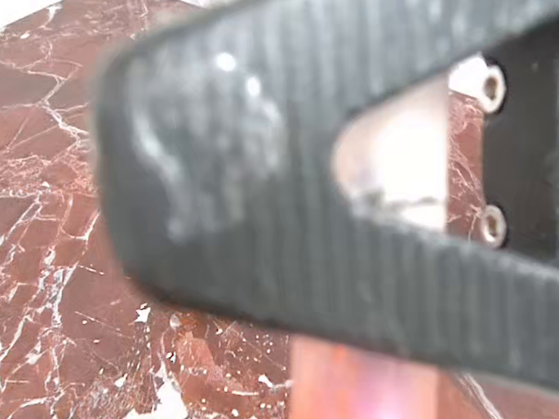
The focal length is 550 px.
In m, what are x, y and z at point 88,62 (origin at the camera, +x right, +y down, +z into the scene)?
(-0.200, -0.146, 0.643)

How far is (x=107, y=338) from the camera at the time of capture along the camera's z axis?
0.381 m

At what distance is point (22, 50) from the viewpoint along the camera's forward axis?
2.152ft

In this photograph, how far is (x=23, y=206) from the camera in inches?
18.72

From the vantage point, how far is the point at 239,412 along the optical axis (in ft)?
1.108

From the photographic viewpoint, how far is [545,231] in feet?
0.249

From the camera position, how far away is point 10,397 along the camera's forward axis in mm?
352

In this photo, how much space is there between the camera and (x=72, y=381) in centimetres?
35.8

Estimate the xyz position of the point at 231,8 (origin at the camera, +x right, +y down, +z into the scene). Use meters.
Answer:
(-0.003, -0.013, 0.041)

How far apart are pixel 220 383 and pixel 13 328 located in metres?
0.145

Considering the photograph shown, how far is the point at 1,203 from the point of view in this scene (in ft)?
1.568

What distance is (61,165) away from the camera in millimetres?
512

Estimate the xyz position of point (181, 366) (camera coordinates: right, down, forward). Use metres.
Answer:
(-0.061, 0.097, 0.364)
